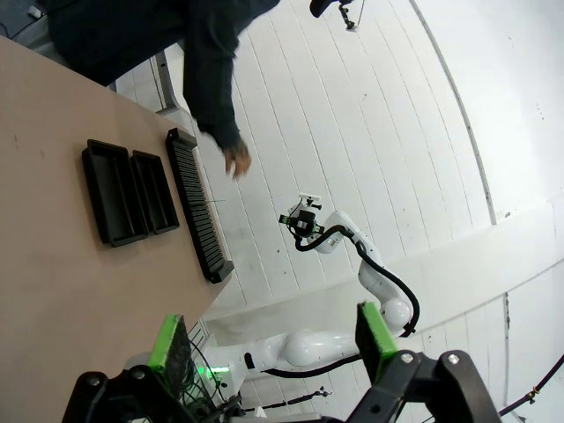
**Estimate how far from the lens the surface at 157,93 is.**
about 2122mm

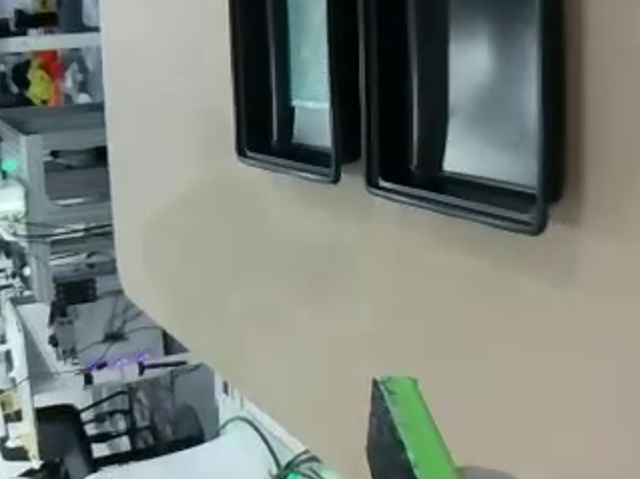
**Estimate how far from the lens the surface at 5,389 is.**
about 2440mm

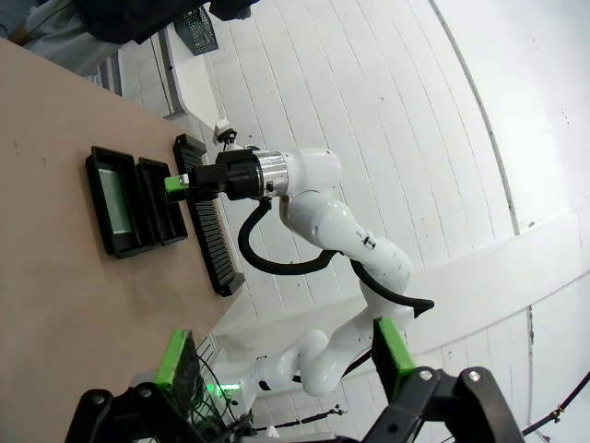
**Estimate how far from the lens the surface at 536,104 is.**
about 1896mm

